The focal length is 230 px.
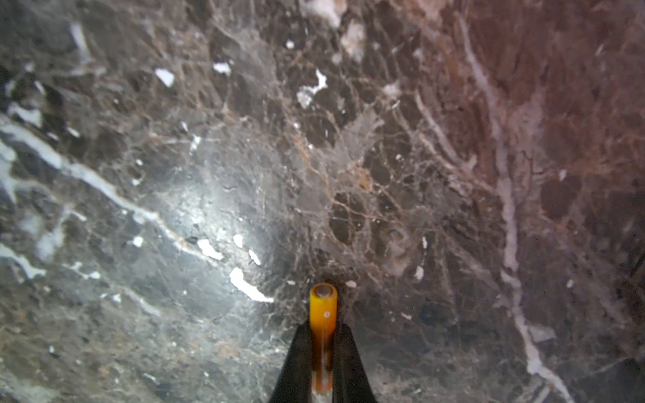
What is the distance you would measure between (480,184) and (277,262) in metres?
0.086

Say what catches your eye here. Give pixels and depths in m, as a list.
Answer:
- glossy veined marble table [454, 175]: 0.087 m
- slim orange battery [323, 306]: 0.088 m

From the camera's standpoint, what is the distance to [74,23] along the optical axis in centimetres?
7.5

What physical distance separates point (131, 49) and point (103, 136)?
0.100 feet

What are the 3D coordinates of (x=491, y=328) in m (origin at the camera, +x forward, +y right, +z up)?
(0.103, 0.078, -0.051)

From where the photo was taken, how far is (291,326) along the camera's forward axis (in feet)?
0.331

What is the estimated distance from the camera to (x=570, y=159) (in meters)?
0.087

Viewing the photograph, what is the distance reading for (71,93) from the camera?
0.079 metres

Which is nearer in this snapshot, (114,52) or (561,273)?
(114,52)

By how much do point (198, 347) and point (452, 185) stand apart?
0.127m

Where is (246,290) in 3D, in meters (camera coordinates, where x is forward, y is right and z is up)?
(0.097, -0.031, -0.033)

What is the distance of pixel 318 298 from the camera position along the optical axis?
8.8 centimetres

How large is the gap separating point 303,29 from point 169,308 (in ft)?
0.380

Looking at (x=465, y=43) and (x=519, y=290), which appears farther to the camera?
(x=519, y=290)

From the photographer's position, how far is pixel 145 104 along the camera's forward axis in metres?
0.080

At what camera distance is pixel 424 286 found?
9.7 centimetres

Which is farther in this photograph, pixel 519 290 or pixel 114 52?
pixel 519 290

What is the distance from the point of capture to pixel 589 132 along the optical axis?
8.4 cm
